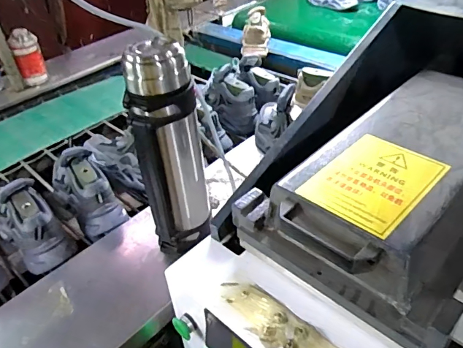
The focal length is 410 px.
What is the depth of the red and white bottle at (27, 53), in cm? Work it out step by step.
Edges: (17, 28), (40, 84)
True size ≈ 22.0 cm
Size in pixels = √((40 − 17)² + (84 − 28)²) = 61 px
Depth = focal length × true size ÷ size in pixels = 410 × 22.0 ÷ 61 = 147.9 cm
